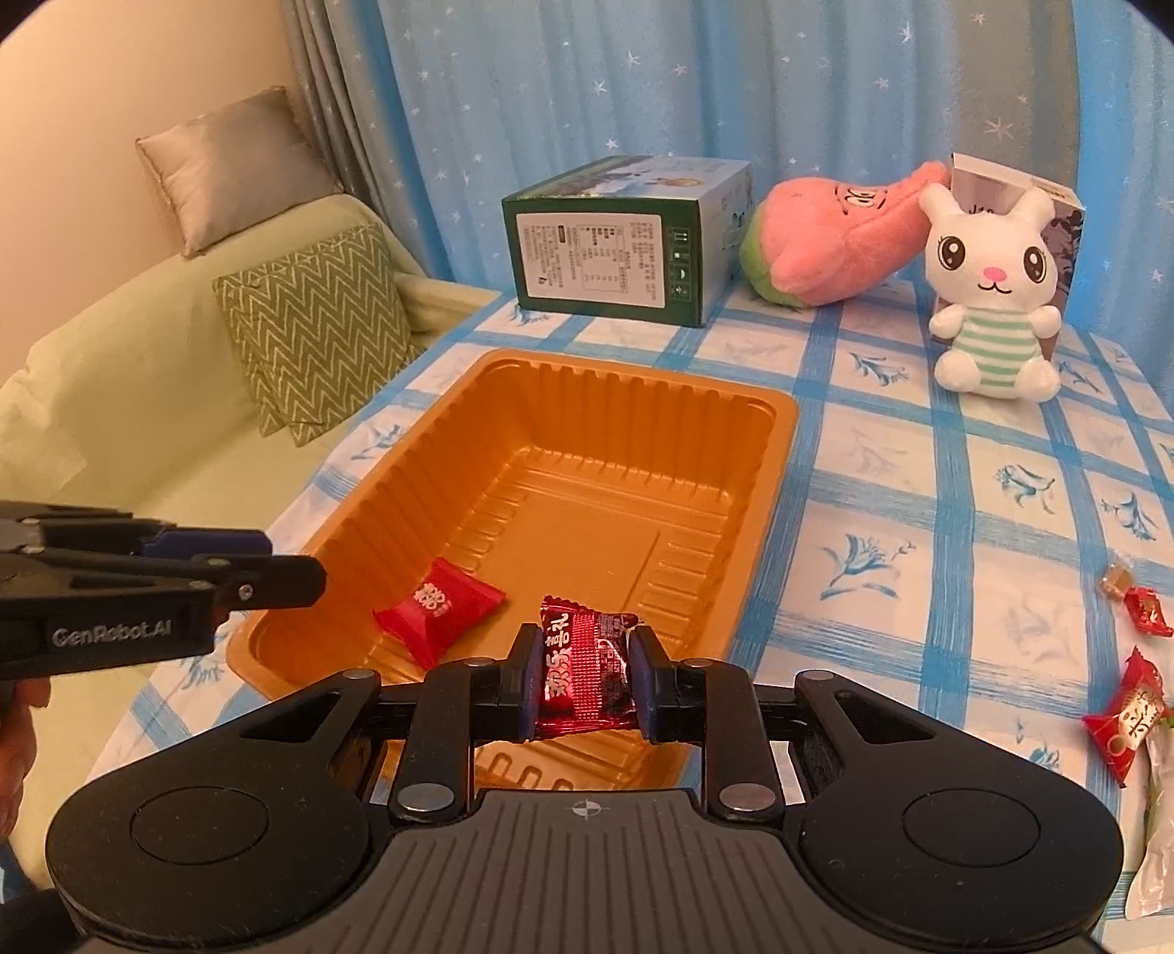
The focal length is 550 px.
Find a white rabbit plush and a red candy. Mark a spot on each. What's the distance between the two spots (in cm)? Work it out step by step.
White rabbit plush: at (988, 263), depth: about 31.2 cm
Red candy: at (450, 601), depth: about 27.9 cm
Gap in the image plane: about 45.5 cm
Depth gap = 31.2 - 27.9 = 3.3 cm
Total distance = sqrt(gap in the image plane^2 + depth gap^2) = sqrt(45.5^2 + 3.3^2) = 45.6 cm
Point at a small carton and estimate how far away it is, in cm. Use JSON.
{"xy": [621, 236], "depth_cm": 46.0}
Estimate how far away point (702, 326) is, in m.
0.49
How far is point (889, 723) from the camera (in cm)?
7.2
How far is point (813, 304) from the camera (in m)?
0.49
